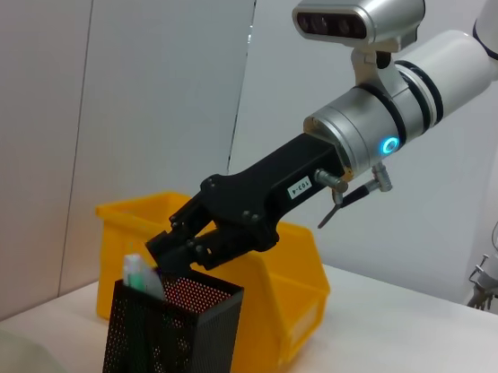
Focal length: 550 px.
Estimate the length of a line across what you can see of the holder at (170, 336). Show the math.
Actual size ≈ 9.6 cm
Edge pixels: (109, 322), (235, 339)
Size in pixels = √((235 − 109)² + (339 − 322)²) = 127 px
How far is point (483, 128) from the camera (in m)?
0.80
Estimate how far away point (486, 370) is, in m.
0.59
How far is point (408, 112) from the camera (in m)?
0.38
